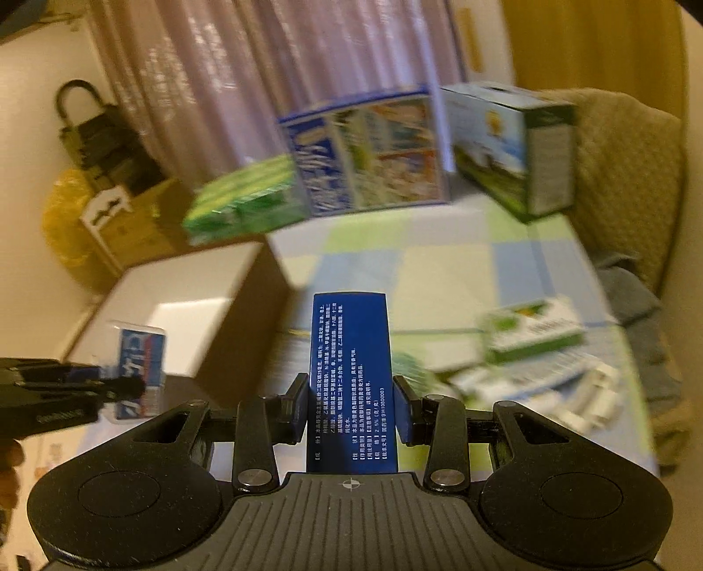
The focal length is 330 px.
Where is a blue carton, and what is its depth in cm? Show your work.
Position in the image: (350, 411)
Edge pixels: (309, 383), (392, 383)
Apparent span = 392 - 309 = 83 px
Real span ≈ 3.3 cm
Distance = focal length * real span / apparent span = 330 * 3.3 / 83 = 13.1 cm
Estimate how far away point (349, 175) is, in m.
0.589
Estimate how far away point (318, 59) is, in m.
1.172
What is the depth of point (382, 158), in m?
0.550
